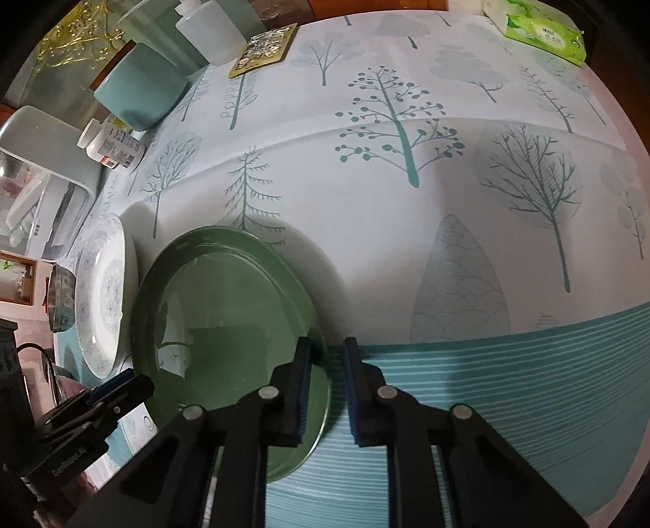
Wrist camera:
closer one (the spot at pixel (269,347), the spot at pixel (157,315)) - The spot at pixel (269,347)
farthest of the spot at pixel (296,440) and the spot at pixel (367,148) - The spot at pixel (367,148)
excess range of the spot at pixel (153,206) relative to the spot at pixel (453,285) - 3.3 inches
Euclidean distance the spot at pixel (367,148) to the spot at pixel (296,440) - 6.3 inches
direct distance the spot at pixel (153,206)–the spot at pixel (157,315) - 4.7 inches
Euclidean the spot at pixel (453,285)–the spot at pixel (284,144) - 5.9 inches
